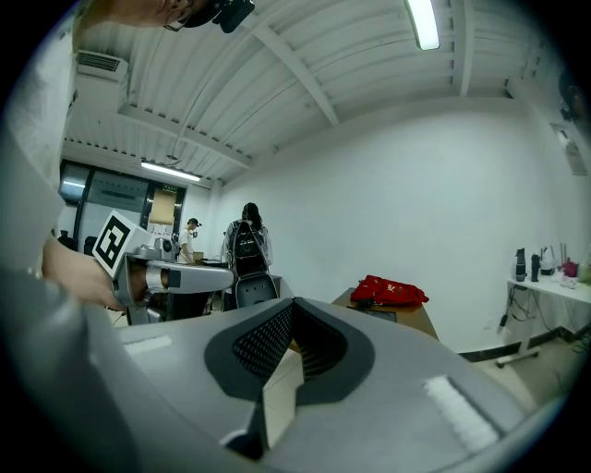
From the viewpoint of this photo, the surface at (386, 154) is 117.1 centimetres away.
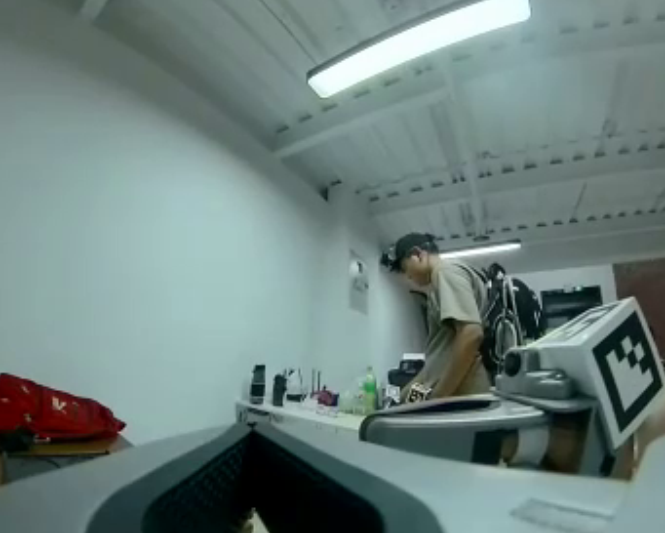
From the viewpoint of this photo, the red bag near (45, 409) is 56.3 centimetres away.
